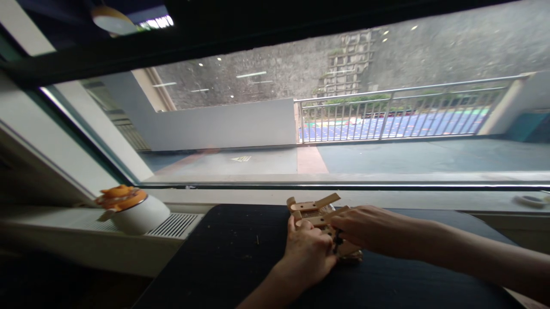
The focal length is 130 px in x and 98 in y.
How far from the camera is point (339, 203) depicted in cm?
46.0

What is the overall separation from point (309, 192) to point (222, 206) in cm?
33.7

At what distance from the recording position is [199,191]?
62.7cm

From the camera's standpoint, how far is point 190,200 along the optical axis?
0.575m

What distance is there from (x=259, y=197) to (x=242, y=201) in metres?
0.068

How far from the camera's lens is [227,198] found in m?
0.549

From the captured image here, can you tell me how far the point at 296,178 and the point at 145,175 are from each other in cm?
91.8

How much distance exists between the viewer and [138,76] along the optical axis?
7.703 ft

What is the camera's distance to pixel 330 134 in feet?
9.082

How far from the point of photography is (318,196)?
19.01 inches

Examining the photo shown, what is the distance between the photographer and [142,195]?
415 millimetres

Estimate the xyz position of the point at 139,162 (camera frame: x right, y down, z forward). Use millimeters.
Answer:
(-811, 74, 798)

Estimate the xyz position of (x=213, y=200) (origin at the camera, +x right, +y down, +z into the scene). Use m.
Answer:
(-0.256, 0.256, 0.548)

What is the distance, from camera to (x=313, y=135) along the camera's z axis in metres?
2.821

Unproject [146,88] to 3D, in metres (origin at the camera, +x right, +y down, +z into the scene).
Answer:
(-2.487, -1.662, 2.569)
